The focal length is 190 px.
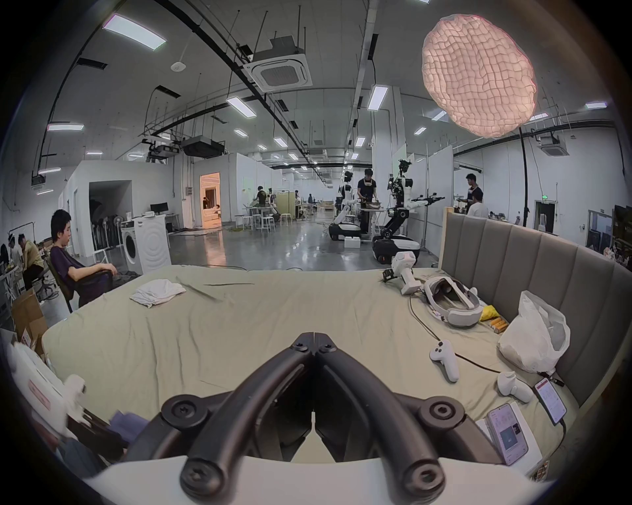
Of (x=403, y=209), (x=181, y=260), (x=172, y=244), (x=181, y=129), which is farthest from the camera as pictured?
(x=181, y=129)

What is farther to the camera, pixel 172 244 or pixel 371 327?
pixel 172 244

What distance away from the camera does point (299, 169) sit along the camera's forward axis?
6.787 m

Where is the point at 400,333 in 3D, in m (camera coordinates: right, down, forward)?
(0.264, 0.251, 0.511)

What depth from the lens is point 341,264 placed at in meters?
2.673

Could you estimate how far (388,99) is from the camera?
454.0cm

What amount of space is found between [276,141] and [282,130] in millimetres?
493

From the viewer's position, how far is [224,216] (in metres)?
6.760

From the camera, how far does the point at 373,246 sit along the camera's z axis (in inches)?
106.50

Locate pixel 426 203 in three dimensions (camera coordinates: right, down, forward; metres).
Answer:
(1.506, -0.679, 2.207)

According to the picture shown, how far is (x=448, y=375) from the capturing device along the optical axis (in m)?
0.315

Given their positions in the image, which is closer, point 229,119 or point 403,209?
point 403,209

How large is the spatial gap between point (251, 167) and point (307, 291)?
25.014ft

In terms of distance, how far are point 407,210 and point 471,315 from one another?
2.289 metres

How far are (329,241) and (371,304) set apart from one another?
11.288 feet

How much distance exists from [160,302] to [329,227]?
12.272 feet

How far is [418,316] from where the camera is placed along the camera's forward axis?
1.917ft

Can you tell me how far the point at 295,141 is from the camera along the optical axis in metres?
6.721

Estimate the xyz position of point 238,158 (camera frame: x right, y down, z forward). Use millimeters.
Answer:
(-3007, -3644, 6242)

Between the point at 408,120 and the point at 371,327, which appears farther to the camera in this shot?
the point at 408,120

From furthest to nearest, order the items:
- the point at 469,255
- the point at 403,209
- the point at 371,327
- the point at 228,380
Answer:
the point at 403,209 > the point at 469,255 > the point at 371,327 > the point at 228,380

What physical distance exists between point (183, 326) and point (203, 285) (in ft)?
1.169

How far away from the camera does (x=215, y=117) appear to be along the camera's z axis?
4.899 metres
